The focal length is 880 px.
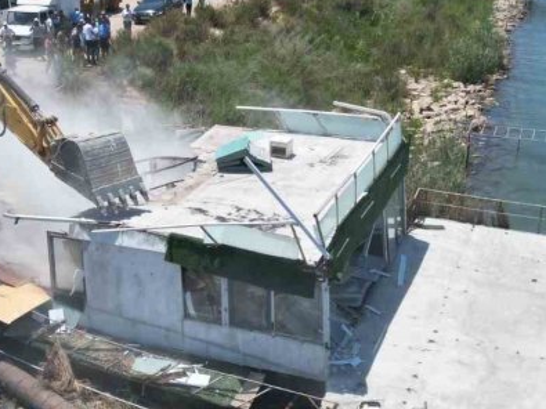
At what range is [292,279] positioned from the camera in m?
11.1

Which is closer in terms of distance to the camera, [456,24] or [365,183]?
[365,183]

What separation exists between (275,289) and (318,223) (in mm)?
1035

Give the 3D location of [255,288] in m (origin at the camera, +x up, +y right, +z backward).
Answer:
(-1.12, -0.25, -11.80)

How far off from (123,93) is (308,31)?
456 inches

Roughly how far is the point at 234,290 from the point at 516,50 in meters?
32.2

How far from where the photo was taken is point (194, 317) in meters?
12.3

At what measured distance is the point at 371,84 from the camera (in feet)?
98.7

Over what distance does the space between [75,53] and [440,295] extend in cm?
1936

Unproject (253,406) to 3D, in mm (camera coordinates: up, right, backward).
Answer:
(-2767, -272, -12059)

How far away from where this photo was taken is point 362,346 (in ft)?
41.8

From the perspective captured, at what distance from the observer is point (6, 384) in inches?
488

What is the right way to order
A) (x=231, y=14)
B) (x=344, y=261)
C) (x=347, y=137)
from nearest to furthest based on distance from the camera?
(x=344, y=261)
(x=347, y=137)
(x=231, y=14)

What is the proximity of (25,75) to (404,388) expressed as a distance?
776 inches

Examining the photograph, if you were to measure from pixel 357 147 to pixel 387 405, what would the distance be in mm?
4923

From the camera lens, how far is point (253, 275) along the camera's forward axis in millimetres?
11317

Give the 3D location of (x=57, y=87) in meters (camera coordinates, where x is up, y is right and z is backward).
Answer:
(3.44, -6.33, -25.41)

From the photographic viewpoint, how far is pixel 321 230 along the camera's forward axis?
1130 cm

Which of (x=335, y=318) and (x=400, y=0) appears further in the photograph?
(x=400, y=0)

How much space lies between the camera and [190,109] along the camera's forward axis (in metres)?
24.7

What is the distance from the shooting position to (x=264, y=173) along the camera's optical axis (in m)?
13.8

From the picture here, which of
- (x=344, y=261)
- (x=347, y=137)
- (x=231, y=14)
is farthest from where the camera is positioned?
(x=231, y=14)

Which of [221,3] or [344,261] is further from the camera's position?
[221,3]
